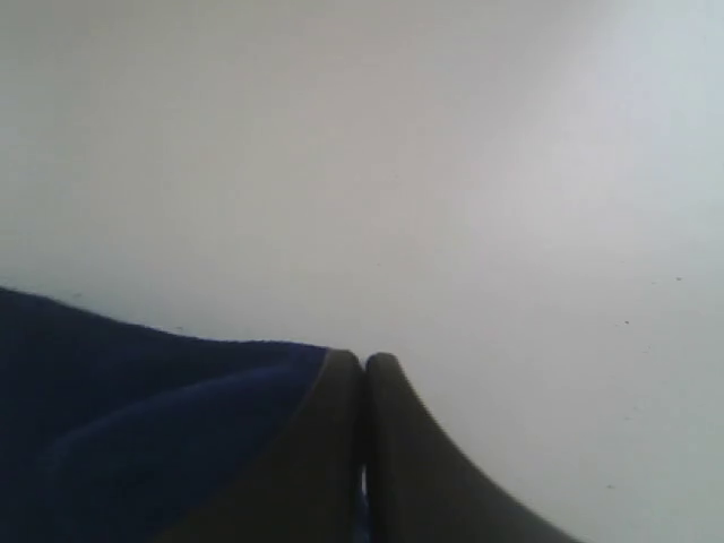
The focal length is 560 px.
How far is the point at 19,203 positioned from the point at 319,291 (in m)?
0.18

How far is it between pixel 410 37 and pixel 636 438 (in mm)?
300

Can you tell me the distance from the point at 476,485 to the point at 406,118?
13.04 inches

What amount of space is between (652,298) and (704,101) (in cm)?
17.0

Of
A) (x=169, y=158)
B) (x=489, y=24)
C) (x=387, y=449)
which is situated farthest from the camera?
(x=489, y=24)

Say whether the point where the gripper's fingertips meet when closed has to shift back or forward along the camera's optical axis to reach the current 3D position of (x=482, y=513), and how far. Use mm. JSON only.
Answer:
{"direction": "back", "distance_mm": 56}

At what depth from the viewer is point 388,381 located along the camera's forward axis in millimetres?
102

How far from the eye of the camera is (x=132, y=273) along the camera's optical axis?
1.043 feet

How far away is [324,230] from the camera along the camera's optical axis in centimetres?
34.1

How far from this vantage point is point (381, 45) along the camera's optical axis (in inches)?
15.84

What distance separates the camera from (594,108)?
1.314 ft

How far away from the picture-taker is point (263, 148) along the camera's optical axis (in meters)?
0.36

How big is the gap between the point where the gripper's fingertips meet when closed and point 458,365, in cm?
20.9

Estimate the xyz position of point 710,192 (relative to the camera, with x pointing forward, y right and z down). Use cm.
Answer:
(38.3, 23.8, -3.7)

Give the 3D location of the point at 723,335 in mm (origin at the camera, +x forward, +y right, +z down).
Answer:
(343, 221, 53)

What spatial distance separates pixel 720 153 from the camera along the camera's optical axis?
1.300ft

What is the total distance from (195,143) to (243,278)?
97mm

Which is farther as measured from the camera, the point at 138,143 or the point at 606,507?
the point at 138,143

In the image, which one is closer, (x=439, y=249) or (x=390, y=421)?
(x=390, y=421)

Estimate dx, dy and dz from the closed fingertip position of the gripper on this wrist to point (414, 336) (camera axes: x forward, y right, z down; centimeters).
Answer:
(20.1, 3.2, 1.9)

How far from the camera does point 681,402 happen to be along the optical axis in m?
0.32

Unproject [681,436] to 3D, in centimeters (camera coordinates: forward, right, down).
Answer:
(31.6, 18.0, 10.6)

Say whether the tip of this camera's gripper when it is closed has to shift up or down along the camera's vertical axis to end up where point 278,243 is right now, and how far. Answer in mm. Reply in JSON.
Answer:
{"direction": "up", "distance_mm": 34}

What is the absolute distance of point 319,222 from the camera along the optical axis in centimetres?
34.3

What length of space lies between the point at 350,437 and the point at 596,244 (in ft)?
1.02

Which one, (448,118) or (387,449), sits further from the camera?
(448,118)

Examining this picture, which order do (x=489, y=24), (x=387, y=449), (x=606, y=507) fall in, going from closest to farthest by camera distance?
(x=387, y=449)
(x=606, y=507)
(x=489, y=24)
